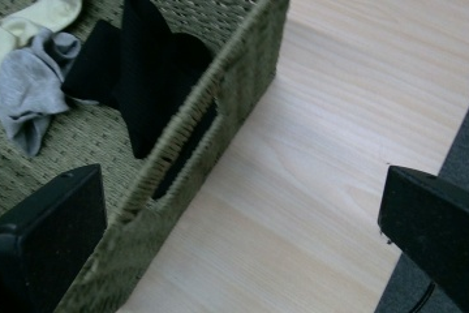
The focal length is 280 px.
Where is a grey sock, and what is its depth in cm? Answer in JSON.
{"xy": [26, 95], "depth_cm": 26.7}
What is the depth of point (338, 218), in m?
0.236
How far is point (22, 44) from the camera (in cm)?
29.0
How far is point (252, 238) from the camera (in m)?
0.240
